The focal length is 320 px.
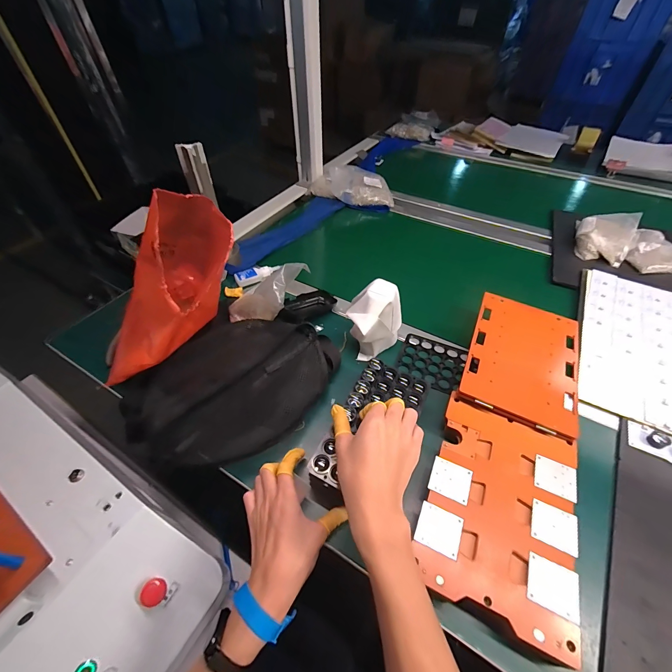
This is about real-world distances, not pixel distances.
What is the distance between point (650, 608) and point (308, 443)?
0.42m

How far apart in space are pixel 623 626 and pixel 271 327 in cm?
57.5

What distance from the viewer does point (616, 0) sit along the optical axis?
1.59 metres

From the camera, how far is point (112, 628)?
38.5cm

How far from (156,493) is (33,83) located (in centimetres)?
154.5

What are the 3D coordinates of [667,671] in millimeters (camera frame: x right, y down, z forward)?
(321, 325, 308)

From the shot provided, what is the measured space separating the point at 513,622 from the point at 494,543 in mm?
67

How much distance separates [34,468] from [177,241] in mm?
396

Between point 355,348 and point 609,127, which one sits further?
point 609,127

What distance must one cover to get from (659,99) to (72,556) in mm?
2899

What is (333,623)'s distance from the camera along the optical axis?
48.6 centimetres

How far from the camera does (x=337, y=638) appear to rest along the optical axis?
0.48 metres

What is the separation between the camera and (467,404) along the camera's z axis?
470 mm

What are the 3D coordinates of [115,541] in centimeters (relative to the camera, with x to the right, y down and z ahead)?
(-27.9, 26.0, 40.2)

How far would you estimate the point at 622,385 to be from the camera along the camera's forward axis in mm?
526

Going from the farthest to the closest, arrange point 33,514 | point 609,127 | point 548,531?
point 609,127, point 33,514, point 548,531

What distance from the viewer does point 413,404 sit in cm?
45.2

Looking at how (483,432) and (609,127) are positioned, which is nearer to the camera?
(483,432)

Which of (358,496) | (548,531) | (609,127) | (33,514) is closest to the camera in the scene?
(358,496)

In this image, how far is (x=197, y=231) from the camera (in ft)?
1.72

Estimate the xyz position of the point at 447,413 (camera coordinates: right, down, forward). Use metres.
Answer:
(0.163, 0.113, 0.464)

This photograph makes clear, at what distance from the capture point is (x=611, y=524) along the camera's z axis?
0.39 meters

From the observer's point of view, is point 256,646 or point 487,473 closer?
point 256,646
